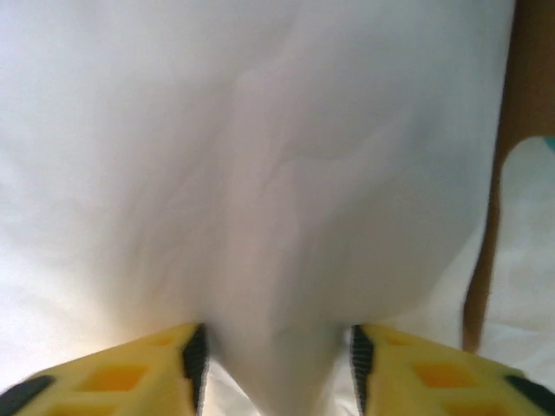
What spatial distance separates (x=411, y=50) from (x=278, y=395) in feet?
0.373

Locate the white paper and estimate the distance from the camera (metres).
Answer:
(259, 173), 0.104 metres

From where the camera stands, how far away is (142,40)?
93 millimetres

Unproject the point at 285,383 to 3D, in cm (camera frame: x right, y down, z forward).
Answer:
(0.3, 5.4, 10.8)

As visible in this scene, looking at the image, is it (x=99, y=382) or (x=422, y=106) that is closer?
(x=99, y=382)

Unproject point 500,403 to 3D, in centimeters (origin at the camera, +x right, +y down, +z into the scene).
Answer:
(3.7, 3.2, 5.6)

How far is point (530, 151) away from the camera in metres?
0.104

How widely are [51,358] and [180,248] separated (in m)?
0.065

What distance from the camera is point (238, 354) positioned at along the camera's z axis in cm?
10.6

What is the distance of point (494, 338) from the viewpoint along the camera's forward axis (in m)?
0.122

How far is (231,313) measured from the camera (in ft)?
0.349

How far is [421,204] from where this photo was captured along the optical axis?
4.24 inches

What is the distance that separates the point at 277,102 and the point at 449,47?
0.167 feet

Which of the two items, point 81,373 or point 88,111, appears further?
point 88,111

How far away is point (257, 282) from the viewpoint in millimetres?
104

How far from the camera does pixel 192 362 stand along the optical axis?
0.085 m

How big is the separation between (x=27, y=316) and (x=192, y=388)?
7.1cm
